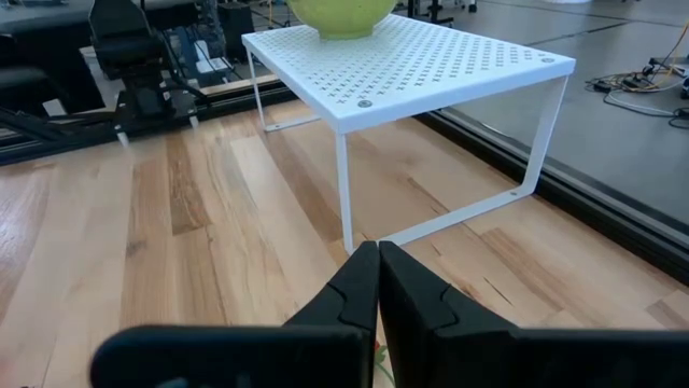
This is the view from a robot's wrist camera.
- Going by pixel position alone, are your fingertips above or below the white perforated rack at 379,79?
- below
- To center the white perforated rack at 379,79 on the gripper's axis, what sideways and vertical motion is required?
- right: 1.5 centimeters, up: 4.4 centimeters
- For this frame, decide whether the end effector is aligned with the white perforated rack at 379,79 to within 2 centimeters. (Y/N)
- N
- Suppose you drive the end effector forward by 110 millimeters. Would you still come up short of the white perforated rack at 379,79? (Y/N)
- Y
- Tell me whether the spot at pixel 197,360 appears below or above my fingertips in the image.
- below
